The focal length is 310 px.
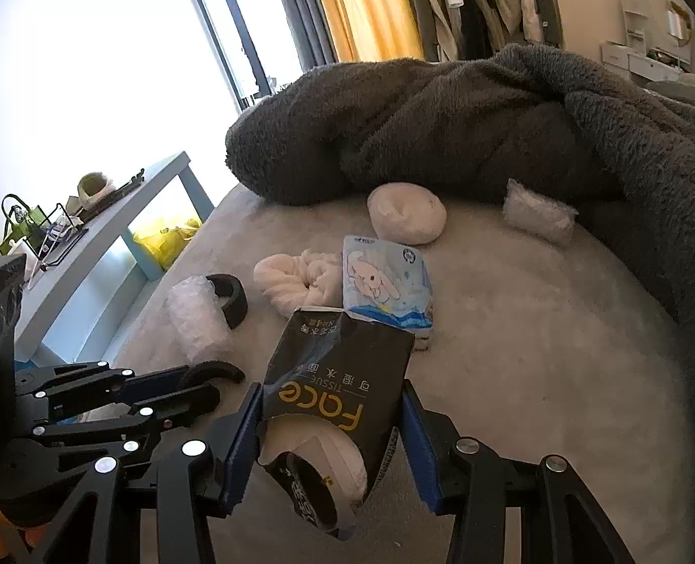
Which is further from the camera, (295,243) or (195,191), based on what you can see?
(195,191)

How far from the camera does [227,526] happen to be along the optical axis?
10.9 centimetres

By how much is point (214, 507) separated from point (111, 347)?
4.147ft

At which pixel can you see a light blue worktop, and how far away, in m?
[92,247], 0.493 m

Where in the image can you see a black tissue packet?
[338,395]

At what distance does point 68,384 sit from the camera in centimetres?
12.2

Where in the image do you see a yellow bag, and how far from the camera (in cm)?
[163, 235], 111.7 cm

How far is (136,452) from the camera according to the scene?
0.093 metres

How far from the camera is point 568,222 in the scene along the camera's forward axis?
20.9 centimetres

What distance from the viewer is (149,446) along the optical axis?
0.349 feet

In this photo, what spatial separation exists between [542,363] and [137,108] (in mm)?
1752

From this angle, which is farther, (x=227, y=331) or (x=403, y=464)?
(x=227, y=331)

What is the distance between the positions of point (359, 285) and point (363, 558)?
0.140 metres

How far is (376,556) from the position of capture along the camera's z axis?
0.094m

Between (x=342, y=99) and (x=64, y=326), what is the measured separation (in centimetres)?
119.2

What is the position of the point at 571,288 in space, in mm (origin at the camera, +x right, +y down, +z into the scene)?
(166, 1, 190)

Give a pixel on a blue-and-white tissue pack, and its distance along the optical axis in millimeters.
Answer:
(386, 283), 185 millimeters

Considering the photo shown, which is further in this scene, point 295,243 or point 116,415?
point 295,243

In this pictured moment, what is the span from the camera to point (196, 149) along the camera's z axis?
62.99 inches

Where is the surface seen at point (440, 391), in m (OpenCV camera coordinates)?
(0.050, 0.057, 0.152)

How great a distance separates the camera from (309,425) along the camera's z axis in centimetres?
9.7
